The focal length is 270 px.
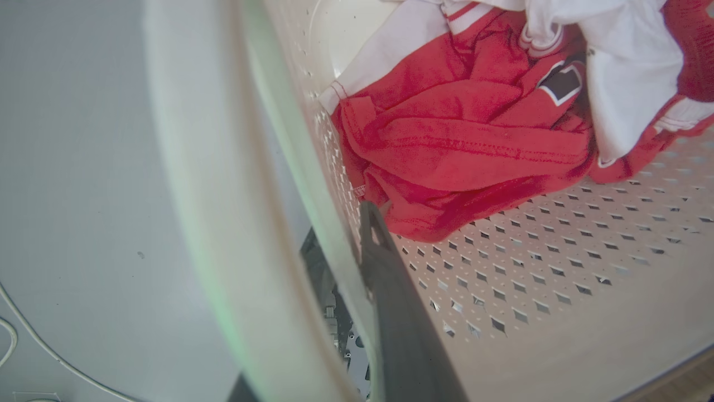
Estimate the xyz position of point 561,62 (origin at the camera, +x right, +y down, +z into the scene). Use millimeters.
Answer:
(130, -83, 169)

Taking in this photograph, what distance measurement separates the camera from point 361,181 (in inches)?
8.52

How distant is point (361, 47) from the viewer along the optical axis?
0.733 ft

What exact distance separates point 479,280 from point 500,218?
0.175ft

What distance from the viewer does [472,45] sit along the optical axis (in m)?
0.197

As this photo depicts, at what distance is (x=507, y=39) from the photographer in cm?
18.4

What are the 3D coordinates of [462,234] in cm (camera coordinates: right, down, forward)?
(8.0, 3.2, 20.7)

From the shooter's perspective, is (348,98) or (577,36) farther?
(348,98)

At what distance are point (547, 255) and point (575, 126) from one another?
0.086m

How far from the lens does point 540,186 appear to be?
0.188m

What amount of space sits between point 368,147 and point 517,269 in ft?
0.428

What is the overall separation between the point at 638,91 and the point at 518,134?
0.068m

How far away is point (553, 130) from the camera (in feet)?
0.565

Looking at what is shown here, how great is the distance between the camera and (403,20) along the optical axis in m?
0.209

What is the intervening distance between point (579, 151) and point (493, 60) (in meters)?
0.082

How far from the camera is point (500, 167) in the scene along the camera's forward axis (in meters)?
0.181

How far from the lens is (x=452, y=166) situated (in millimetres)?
183

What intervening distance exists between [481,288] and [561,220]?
0.074 m

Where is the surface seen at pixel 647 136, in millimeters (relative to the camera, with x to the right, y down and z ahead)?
(180, -34, 160)
